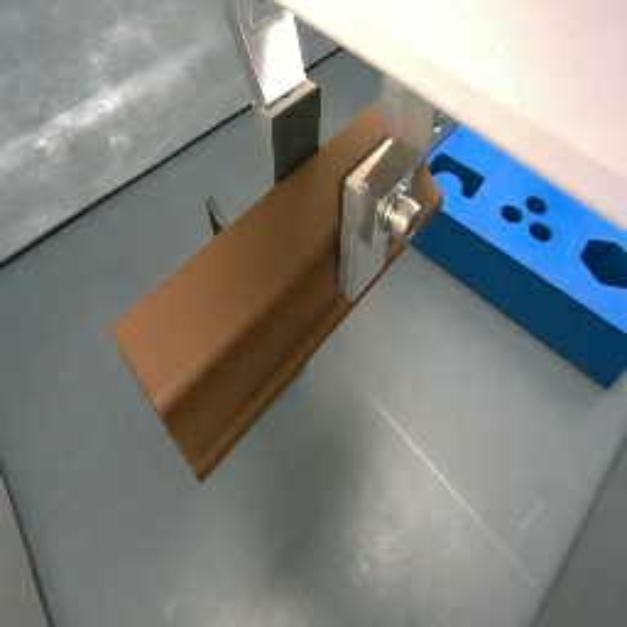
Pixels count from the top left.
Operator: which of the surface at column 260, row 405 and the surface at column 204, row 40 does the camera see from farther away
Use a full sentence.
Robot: Depth comparison of the surface at column 260, row 405 and the surface at column 204, row 40: the farther is the surface at column 204, row 40.
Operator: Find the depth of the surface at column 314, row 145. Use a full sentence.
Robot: The depth of the surface at column 314, row 145 is 0.151 meters.
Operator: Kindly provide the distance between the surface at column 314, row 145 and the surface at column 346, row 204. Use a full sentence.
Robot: The real-world distance between the surface at column 314, row 145 and the surface at column 346, row 204 is approximately 0.045 meters.
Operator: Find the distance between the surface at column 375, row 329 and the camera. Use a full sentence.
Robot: The distance from the camera to the surface at column 375, row 329 comes out to 0.352 meters.
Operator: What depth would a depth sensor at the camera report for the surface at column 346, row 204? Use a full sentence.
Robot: The distance between the lens and the surface at column 346, row 204 is 0.115 meters.
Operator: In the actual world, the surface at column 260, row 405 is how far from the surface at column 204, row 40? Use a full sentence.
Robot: The vector from the surface at column 260, row 405 to the surface at column 204, row 40 has a length of 0.474 meters.
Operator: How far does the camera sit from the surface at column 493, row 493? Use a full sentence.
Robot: The range from the camera to the surface at column 493, row 493 is 0.281 meters.
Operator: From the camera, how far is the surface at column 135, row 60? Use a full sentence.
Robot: The camera sees the surface at column 135, row 60 at a depth of 0.458 meters.
